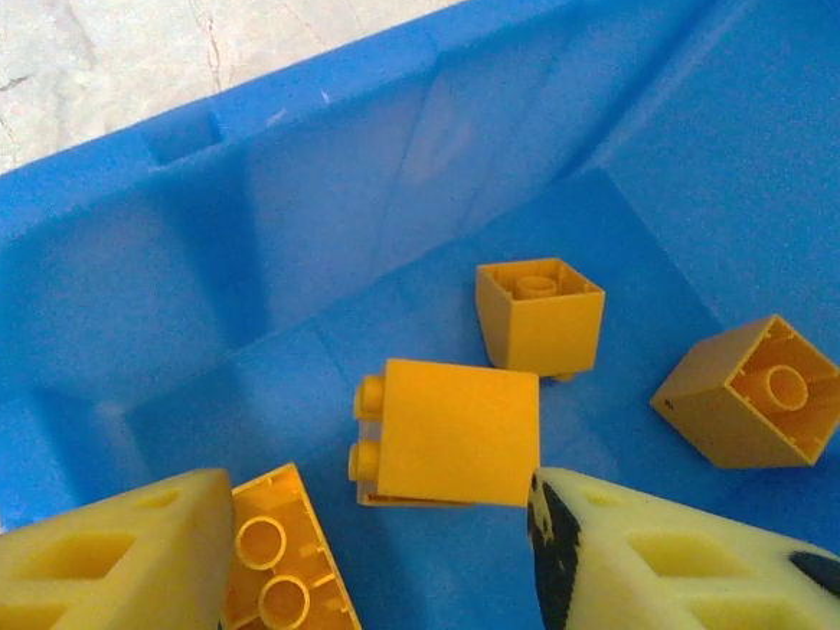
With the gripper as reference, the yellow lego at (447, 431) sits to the right.
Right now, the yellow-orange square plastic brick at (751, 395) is 5.3 inches from the gripper tips.
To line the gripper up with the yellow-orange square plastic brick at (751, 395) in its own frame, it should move 4.4 inches right and 1.2 inches down.
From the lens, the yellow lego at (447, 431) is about 5.3 inches away.
